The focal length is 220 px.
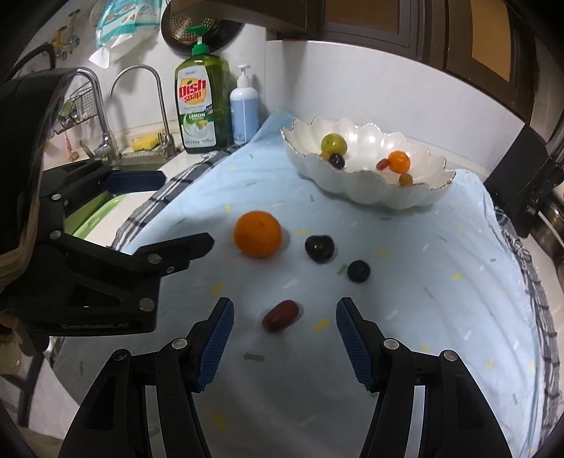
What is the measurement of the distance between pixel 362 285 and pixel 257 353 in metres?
0.11

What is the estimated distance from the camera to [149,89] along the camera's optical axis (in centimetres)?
41.3

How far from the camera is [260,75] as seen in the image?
0.37 metres

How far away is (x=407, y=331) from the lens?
151 millimetres

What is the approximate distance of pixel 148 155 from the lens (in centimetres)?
47.1

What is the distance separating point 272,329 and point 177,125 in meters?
0.58

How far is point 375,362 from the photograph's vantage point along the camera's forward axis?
67 mm

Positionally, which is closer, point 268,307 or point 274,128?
point 268,307

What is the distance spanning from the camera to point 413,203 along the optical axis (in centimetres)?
22.7

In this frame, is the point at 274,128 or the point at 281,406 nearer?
the point at 281,406

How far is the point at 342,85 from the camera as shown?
35.4cm

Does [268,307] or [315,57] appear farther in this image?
[315,57]

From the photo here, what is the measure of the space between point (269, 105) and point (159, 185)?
1.227 ft

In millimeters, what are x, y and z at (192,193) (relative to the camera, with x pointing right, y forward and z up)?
(-132, 286, 69)

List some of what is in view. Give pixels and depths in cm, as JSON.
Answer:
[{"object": "white scalloped bowl", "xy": [370, 192], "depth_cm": 22.8}, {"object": "green dish soap bottle", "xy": [203, 102], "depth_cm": 33.5}, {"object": "orange", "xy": [258, 233], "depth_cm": 19.3}, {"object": "red grape", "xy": [280, 315], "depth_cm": 15.5}, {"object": "faucet", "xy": [162, 102], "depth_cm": 35.6}]

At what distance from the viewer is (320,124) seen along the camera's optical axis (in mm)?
380

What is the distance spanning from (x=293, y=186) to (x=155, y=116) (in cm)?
52.0

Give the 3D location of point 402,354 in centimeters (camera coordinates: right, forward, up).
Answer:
(4.5, 6.6, -4.3)
